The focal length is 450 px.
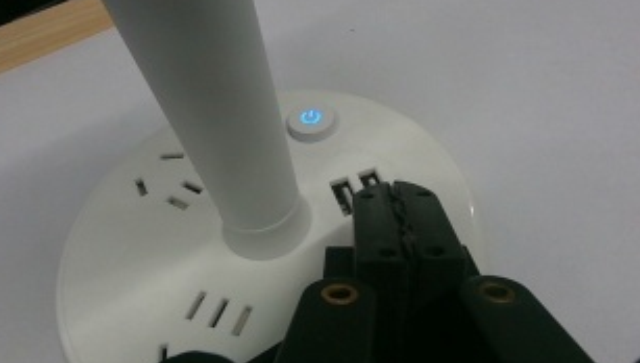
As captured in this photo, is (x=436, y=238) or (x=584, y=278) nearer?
(x=436, y=238)

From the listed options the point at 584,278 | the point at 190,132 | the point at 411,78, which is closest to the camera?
the point at 190,132

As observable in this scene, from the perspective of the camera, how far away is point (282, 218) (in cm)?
11.2

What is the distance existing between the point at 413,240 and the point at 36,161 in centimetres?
17.8

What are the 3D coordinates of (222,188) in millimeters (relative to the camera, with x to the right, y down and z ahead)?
(-21, 2, 99)

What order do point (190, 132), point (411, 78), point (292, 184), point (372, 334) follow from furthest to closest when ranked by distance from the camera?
point (411, 78), point (292, 184), point (190, 132), point (372, 334)

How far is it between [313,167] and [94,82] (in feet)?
0.49

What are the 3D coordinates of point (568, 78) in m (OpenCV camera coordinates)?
(0.107, -0.045, 0.191)

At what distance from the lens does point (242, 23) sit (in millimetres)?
75

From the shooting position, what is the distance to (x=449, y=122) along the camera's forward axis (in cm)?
18.1

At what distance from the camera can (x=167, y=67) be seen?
7.4 centimetres

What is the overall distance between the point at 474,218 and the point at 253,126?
0.06 meters

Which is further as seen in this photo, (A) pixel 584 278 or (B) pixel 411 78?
(B) pixel 411 78

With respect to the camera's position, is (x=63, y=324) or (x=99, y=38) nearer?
(x=63, y=324)

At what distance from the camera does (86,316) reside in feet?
0.37

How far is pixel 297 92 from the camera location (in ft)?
0.51

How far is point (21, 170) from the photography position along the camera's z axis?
0.19 metres

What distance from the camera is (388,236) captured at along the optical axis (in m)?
0.08

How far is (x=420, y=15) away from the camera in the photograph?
234 mm

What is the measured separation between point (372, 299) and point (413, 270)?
0.01 m

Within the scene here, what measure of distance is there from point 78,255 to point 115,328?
2.8 cm

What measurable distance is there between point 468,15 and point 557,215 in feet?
0.41

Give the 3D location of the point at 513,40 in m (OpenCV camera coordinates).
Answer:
(0.092, -0.067, 0.212)
